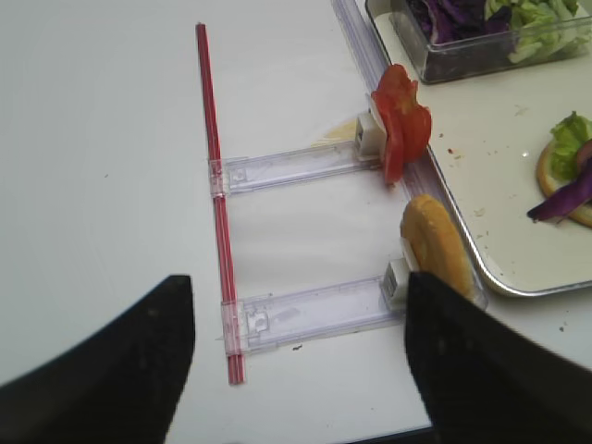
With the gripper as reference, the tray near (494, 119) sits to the right.
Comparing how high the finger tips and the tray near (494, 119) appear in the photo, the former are lower.
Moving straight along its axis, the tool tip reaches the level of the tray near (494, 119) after 31.7cm.
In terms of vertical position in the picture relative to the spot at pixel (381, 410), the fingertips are further up.
